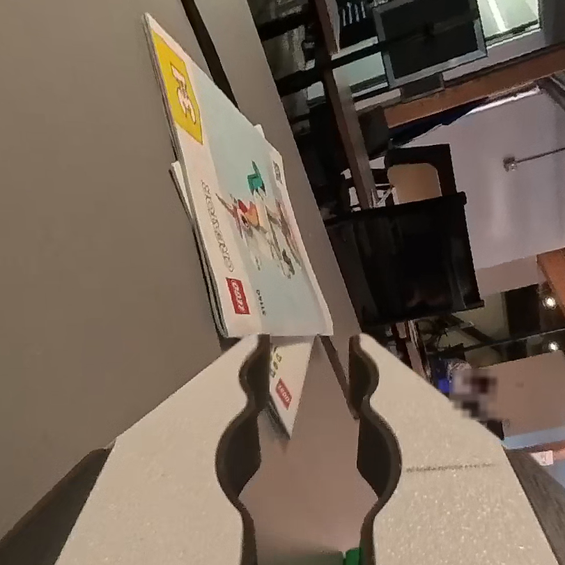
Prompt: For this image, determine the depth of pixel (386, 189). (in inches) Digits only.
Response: 105.2

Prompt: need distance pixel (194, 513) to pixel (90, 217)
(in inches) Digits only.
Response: 4.0

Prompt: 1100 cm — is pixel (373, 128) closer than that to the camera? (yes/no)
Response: Yes

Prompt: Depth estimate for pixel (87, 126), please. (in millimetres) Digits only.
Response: 174

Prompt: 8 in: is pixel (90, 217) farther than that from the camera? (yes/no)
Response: No

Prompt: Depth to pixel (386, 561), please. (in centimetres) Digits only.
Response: 6.9

